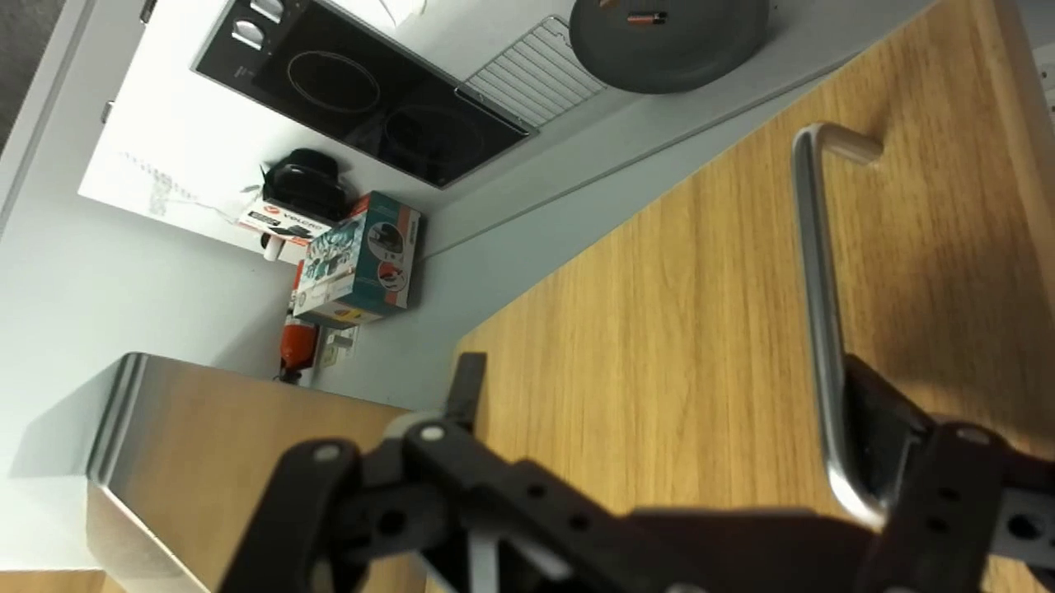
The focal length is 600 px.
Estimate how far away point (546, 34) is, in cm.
85.8
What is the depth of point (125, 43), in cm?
164.2
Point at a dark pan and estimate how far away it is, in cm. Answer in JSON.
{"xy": [667, 42], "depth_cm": 84.1}
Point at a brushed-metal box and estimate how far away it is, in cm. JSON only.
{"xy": [246, 445], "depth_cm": 42.0}
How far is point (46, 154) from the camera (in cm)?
146.6
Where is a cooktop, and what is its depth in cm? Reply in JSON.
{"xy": [363, 91], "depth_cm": 100.1}
